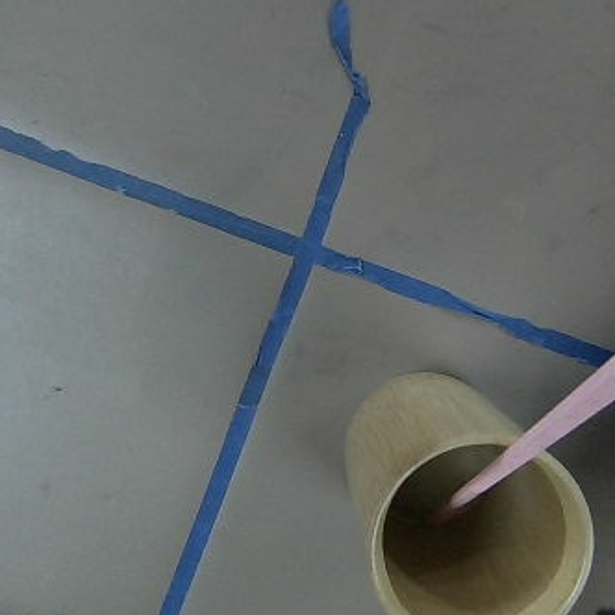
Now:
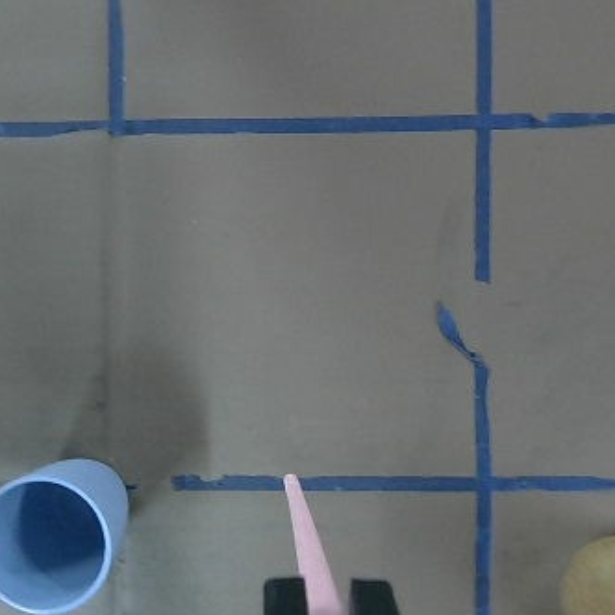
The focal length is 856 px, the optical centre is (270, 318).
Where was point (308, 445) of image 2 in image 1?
[99, 118]
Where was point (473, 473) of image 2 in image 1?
[299, 231]
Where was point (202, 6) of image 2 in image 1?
out of view
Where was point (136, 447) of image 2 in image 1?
out of view
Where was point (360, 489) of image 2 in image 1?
[148, 200]
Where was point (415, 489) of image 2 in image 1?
[218, 226]
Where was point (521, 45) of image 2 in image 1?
out of view
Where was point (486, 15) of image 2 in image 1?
out of view
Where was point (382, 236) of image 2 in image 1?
out of view
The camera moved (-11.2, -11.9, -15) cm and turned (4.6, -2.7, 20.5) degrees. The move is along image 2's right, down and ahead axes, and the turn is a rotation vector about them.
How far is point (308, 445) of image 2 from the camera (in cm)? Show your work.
In image 1: (99, 118)
Lens distortion: small
With the camera's turn undone = (99, 118) rotated by (-4.6, 2.7, -20.5) degrees = (96, 253)
Disparity in x = 96 − 308 = -212 px
Pixels from centre = 96 − 270 = -174 px
Depth = (focal length × move right − pixels from centre × move ahead) ÷ disparity = (856 × (-11.2) − (-174) × (-15)) ÷ (-212) = (-9587.2 − 2610) ÷ (-212) = -12197.2 ÷ (-212) = 57.5 cm
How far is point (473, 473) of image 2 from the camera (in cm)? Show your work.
In image 1: (299, 231)
Lens distortion: small
With the camera's turn undone = (299, 231) rotated by (-4.6, 2.7, -20.5) degrees = (318, 287)
Disparity in y = 287 − 473 = -186 px
Pixels from centre = 287 − 318 = -31 px
Depth = (focal length × move down − pixels from centre × move ahead) ÷ disparity = (856 × (-11.9) − (-31) × (-15)) ÷ (-186) = (-10186.4 − 465) ÷ (-186) = -10651.4 ÷ (-186) = 57.3 cm
